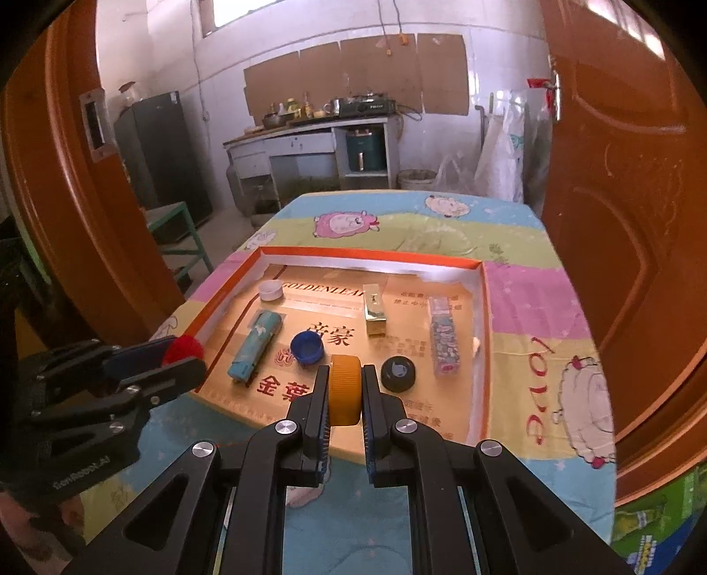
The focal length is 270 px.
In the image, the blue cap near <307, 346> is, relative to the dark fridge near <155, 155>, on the right.
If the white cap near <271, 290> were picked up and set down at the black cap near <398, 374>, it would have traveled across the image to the right.
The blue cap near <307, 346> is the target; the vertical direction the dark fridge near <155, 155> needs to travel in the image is down.
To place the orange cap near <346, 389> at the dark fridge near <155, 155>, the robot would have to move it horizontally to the left in the image.
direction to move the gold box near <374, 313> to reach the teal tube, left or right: left
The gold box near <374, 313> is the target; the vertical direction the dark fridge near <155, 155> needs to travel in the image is down.
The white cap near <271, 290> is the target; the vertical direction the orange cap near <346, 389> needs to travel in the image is up.
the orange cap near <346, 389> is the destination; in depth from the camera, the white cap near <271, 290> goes closer
